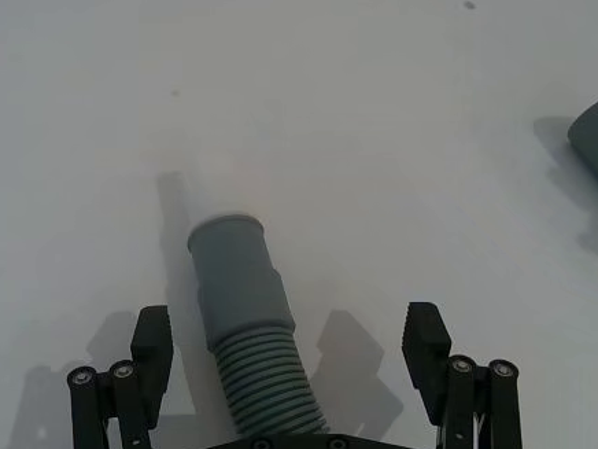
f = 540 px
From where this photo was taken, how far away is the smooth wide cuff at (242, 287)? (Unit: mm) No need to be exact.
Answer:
about 161 mm
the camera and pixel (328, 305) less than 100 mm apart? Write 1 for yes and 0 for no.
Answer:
0
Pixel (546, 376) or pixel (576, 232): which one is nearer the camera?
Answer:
pixel (546, 376)
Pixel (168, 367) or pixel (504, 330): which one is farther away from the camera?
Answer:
pixel (504, 330)
